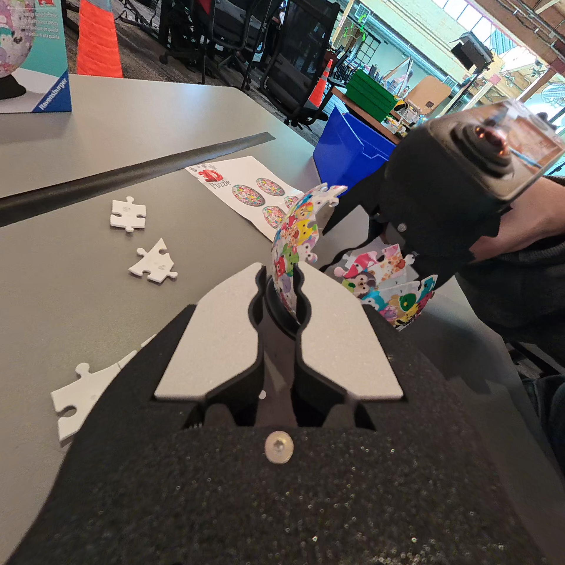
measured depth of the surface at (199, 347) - 7.6 cm
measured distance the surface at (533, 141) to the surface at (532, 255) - 14.9 cm
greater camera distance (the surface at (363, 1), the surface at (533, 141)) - the surface at (363, 1)
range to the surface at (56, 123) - 22.8 cm
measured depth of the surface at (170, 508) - 4.1 cm
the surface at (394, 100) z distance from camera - 130.8 cm
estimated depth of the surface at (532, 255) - 20.0 cm
